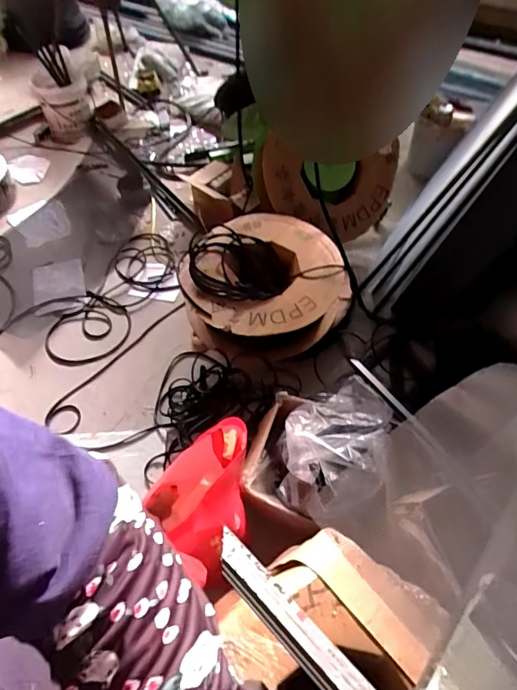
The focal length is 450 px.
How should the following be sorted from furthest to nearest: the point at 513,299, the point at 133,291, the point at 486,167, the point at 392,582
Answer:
the point at 133,291 > the point at 513,299 > the point at 486,167 > the point at 392,582

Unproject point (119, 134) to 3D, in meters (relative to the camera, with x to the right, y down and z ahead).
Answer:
(-0.730, -1.108, 2.389)

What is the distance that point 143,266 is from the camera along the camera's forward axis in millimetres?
1834

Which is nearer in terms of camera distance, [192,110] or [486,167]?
[486,167]

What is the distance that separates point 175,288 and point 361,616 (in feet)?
4.184

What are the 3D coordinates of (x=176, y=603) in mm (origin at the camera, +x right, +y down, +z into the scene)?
(-46, 146, 256)

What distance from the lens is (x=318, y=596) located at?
76.4 cm

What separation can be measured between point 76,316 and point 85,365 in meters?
0.229

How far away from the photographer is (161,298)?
172.1 cm

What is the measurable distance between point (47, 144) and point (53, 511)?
2.682 meters

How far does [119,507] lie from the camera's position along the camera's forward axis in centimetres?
26.8

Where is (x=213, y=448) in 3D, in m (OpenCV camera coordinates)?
(-0.099, 0.225, 0.990)

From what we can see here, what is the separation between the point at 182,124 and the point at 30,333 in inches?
57.48

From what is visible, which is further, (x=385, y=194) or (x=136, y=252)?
(x=136, y=252)

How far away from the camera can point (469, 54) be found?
221.6 centimetres

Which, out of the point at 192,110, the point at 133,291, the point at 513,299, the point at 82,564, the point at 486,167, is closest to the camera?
the point at 82,564

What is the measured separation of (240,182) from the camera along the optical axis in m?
2.016

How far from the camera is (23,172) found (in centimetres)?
236.5

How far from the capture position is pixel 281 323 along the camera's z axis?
1.282m

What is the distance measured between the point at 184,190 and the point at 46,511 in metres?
2.068

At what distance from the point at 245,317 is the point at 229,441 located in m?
0.380

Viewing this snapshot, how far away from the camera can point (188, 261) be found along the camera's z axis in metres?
1.441
